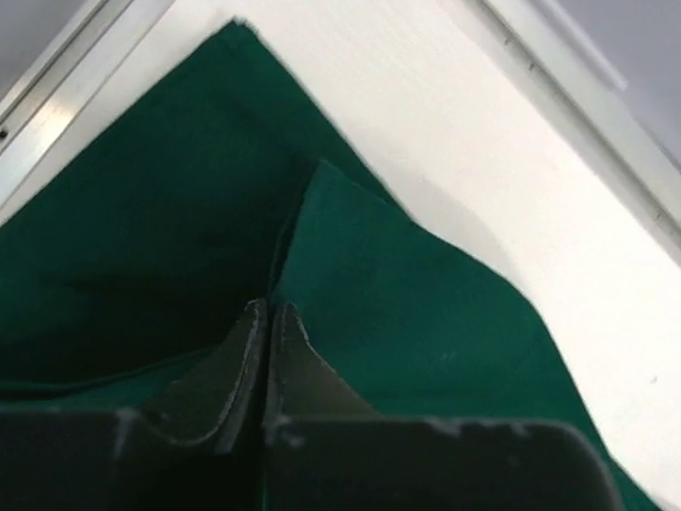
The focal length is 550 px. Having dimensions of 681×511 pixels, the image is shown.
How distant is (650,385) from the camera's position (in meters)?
0.315

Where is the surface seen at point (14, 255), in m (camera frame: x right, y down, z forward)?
(-0.126, 0.000, 0.202)

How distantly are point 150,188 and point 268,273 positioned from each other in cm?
5.8

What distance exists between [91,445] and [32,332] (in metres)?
0.204

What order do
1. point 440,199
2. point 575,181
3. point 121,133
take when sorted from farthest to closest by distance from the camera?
point 575,181, point 440,199, point 121,133

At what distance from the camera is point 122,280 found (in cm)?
21.2

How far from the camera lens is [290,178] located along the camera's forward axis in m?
0.230

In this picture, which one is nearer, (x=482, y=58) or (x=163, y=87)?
(x=163, y=87)

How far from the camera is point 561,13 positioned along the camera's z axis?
274 millimetres

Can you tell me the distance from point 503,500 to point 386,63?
230 millimetres

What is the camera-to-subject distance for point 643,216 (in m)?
0.299

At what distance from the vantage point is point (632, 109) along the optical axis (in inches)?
11.70

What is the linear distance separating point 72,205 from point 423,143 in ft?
0.497

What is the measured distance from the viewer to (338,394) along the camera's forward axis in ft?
0.280

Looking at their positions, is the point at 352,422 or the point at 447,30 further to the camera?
the point at 447,30

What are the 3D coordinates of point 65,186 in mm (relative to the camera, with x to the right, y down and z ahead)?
(-107, -27, 205)

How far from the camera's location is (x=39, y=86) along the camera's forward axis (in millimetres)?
243

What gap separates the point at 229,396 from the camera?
82 millimetres

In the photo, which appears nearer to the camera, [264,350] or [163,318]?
[264,350]

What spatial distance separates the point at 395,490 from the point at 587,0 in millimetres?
278

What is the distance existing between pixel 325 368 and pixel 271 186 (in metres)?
0.141

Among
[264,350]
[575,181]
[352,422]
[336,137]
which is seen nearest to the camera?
[352,422]

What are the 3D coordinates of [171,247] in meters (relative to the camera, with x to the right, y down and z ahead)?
(-0.067, -0.003, 0.215)
